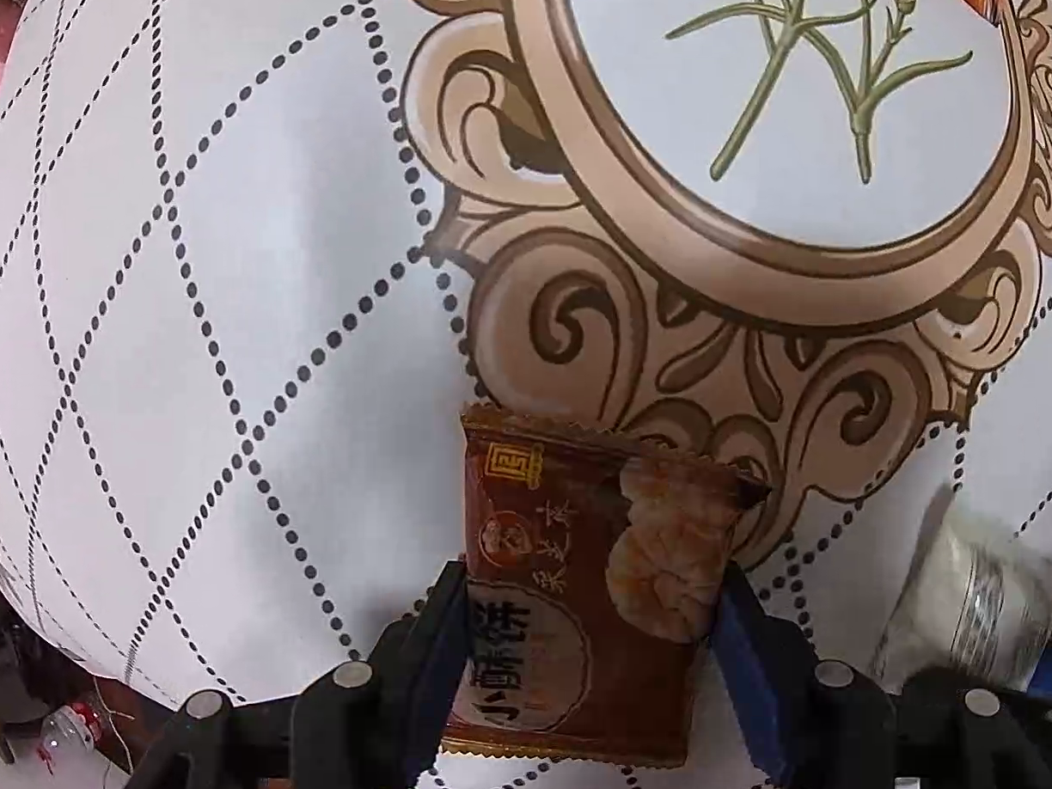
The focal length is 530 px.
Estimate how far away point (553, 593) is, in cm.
10.2
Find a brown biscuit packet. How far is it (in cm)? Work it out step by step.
Location: (596, 539)
Opposite edges: (468, 578), (716, 596)
Span in the image = sqrt((716 - 468)^2 + (596 - 578)^2) = 249 px
True span ≈ 5.0 cm
Depth = focal length * true span / span in the image = 530 * 5.0 / 249 = 10.6 cm
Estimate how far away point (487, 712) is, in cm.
10.8
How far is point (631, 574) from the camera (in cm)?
10.2
